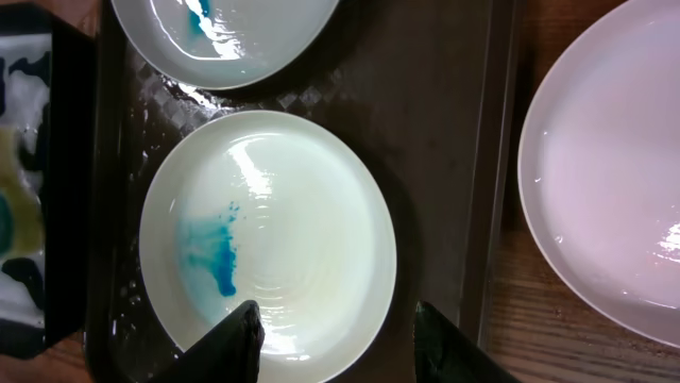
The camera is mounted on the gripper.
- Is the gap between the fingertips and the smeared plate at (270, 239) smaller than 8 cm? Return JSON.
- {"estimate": false}
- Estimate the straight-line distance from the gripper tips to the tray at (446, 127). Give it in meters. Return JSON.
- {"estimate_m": 0.155}
